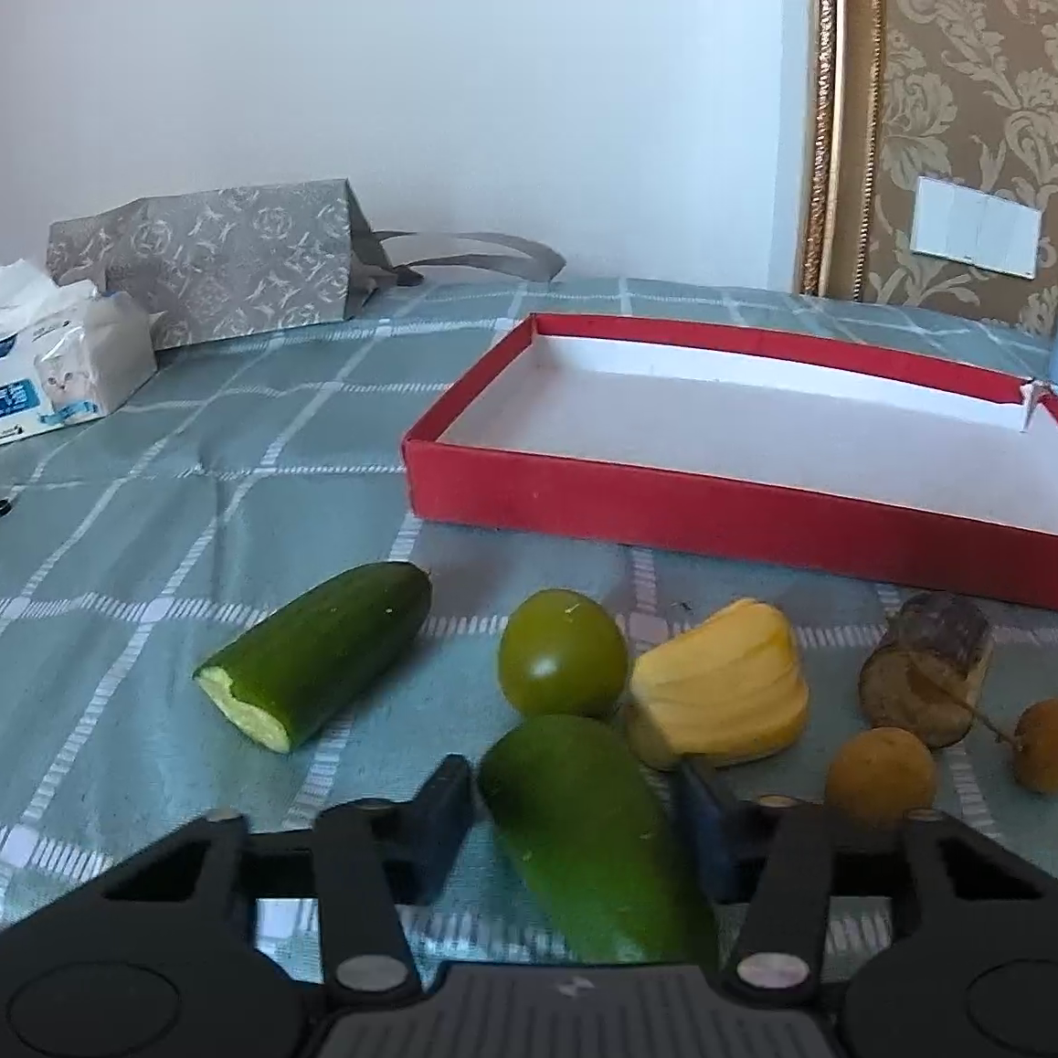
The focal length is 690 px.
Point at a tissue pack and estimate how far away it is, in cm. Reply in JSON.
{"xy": [76, 365], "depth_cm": 34.4}
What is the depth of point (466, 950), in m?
0.131
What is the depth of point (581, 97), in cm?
59.7
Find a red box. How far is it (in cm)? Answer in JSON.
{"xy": [878, 463], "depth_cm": 30.1}
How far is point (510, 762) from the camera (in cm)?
13.6
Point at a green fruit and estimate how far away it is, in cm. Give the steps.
Position in the image: (563, 653)
Edge pixels: (498, 652), (628, 653)
Size in pixels = sqrt((628 - 498)**2 + (653 - 652)**2) = 130 px
Physical size ~ 3.3 cm
Depth = focal length * physical size / size in pixels = 690 * 3.3 / 130 = 17.5 cm
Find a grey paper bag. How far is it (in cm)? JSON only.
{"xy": [259, 258], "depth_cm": 43.9}
